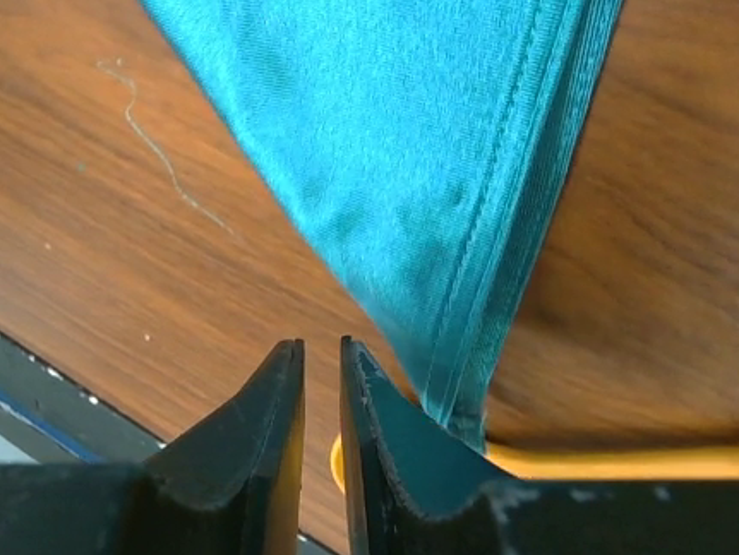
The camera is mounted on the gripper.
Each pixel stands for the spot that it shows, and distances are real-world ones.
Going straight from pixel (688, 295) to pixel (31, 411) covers 32.8 cm.
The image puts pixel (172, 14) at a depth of 14.5 cm.
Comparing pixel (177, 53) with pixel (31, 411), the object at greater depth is pixel (31, 411).
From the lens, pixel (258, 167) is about 15.6 cm away.
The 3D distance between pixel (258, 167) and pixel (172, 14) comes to 3.8 cm.
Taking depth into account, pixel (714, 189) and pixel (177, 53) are 11.5 cm apart.
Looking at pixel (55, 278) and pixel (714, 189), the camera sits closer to pixel (714, 189).
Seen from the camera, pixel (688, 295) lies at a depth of 13.2 cm.
